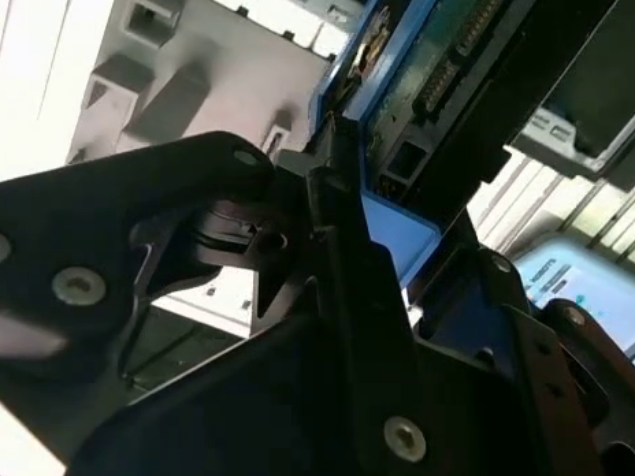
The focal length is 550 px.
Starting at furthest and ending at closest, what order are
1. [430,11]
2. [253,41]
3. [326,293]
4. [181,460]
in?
[253,41] → [430,11] → [326,293] → [181,460]

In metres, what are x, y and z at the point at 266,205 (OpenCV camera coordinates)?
(-0.010, -0.006, 0.107)

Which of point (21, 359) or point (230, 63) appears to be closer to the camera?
point (21, 359)

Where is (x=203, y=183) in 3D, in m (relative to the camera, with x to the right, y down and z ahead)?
(-0.020, -0.010, 0.096)

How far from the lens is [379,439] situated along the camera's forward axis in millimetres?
63

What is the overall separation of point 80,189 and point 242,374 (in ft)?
0.123

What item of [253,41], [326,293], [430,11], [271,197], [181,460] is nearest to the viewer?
[181,460]

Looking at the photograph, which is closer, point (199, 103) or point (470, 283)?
point (470, 283)

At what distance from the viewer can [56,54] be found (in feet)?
1.472

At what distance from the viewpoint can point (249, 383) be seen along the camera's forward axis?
0.233 ft

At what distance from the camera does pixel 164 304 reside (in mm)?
601

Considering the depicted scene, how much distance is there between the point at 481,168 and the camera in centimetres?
12.2

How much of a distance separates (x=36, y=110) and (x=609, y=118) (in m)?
0.452

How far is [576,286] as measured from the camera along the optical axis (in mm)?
525

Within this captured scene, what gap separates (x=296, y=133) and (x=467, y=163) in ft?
1.185

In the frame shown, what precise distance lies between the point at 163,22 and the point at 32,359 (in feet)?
1.319

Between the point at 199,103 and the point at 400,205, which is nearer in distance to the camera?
the point at 400,205

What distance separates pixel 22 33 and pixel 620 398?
0.491 metres

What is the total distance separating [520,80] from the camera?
4.35 inches

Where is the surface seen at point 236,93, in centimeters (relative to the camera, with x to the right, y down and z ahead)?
(-6.8, -12.1, 45.5)

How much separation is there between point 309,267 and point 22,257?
0.141 feet

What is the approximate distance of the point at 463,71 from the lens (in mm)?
115

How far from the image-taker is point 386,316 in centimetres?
8.1
